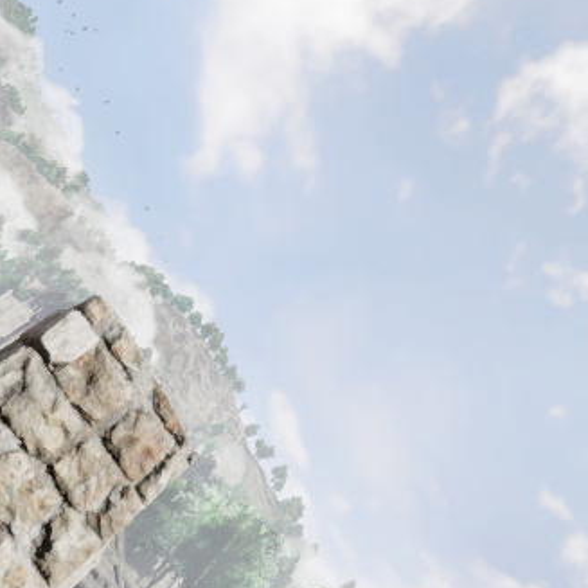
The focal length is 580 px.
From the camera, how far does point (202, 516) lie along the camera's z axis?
32472 mm

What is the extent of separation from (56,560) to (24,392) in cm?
103

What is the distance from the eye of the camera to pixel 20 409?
3.27 meters

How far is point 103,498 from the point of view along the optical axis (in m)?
3.52

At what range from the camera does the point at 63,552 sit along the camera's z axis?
11.1ft

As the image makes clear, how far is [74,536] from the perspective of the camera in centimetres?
343

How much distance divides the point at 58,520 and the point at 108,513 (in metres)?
0.30

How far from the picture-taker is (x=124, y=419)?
11.8 ft

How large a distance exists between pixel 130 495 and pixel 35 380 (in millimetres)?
962

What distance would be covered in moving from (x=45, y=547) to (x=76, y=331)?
1291 millimetres

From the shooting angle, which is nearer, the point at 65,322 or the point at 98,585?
the point at 65,322

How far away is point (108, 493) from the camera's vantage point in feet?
11.6

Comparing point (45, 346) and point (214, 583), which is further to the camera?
point (214, 583)

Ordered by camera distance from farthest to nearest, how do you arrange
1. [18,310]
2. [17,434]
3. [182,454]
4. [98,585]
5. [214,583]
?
1. [18,310]
2. [214,583]
3. [98,585]
4. [182,454]
5. [17,434]

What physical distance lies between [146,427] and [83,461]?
1.41 ft

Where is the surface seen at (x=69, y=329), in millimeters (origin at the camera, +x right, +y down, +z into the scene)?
(-1381, 223, 3401)

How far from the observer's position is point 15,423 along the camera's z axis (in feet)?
10.7

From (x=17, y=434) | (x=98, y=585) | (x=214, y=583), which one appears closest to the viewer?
(x=17, y=434)

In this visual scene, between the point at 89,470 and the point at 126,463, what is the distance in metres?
0.24

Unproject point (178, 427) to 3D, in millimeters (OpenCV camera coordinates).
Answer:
(-787, 891, 3788)

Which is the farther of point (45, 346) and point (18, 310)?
point (18, 310)

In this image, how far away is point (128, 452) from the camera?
360 cm

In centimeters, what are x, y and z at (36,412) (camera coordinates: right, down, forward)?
(-154, 71, 332)
